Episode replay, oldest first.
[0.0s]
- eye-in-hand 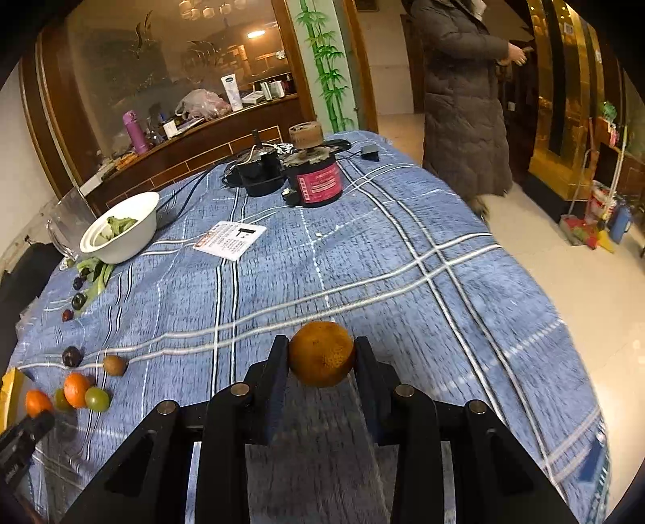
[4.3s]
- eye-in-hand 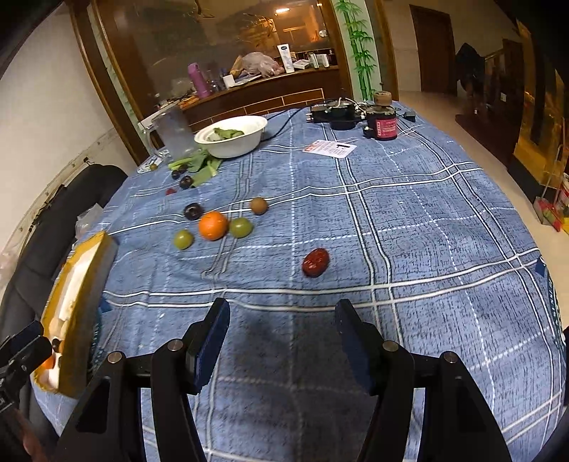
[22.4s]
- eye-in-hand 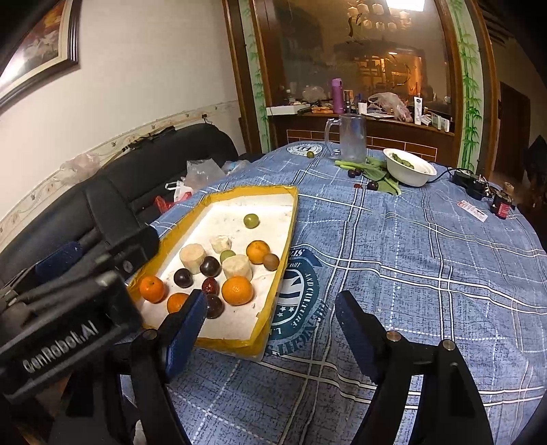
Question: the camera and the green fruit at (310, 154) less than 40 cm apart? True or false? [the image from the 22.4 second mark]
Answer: false

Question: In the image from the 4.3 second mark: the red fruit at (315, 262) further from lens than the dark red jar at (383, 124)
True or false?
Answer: false

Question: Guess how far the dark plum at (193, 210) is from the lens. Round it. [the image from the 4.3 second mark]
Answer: The dark plum at (193, 210) sits about 30 cm away.

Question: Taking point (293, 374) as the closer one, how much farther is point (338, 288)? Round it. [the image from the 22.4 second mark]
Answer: Roughly 8 cm.

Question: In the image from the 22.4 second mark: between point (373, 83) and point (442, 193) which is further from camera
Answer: Point (373, 83), by depth.

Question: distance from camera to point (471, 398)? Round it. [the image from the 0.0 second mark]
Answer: Approximately 10 cm.

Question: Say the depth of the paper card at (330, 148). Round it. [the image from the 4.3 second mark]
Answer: I'd say 35 cm.

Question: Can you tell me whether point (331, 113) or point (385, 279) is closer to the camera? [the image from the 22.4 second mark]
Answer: Point (385, 279) is nearer the lens.

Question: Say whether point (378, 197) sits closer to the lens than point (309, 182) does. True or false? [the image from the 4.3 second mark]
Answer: true

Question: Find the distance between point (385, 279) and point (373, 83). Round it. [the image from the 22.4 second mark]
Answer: About 131 cm apart.

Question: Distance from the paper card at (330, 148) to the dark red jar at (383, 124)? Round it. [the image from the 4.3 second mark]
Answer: About 11 cm apart.

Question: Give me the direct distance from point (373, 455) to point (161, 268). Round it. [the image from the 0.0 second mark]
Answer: 27 cm or so.

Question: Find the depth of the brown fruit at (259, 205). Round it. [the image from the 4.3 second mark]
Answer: It's about 26 cm away.

